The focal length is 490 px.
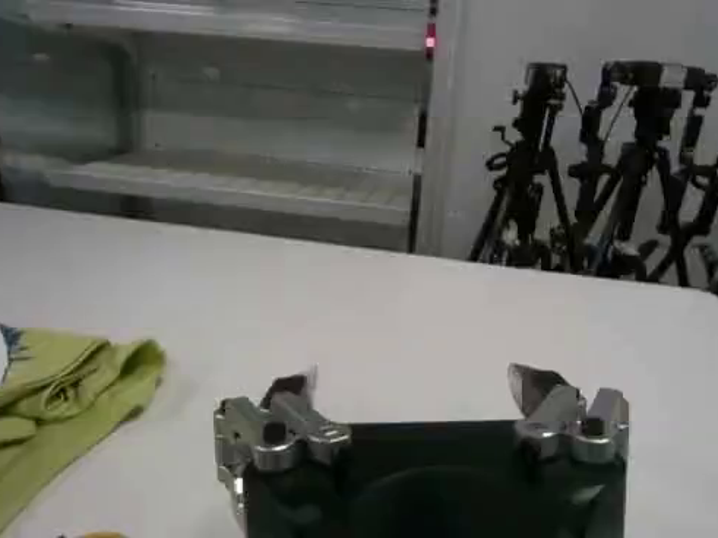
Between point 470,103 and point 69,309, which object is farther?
point 470,103

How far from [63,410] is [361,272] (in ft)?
1.07

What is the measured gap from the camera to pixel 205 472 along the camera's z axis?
0.934ft

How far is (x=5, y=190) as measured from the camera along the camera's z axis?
3.856 feet

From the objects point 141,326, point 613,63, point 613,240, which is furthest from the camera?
point 613,240

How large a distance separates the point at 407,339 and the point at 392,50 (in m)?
1.11

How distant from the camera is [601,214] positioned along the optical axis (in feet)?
3.76

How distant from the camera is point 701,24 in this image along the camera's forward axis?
127.8 centimetres

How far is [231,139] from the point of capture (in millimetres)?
1501

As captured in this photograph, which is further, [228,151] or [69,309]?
[228,151]

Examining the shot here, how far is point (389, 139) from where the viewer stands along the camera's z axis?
1398 mm

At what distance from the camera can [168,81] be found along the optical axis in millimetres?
1482

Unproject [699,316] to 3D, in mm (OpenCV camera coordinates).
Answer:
(378, 53, 499)

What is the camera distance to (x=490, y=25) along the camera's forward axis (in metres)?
1.36

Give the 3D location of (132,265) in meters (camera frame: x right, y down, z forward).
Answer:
(-0.250, -0.004, 0.563)

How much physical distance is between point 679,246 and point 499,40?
0.76 m

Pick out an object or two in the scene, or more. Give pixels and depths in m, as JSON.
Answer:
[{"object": "shirt", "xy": [43, 402], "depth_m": 0.328}]

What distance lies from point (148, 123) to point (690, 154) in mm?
1520
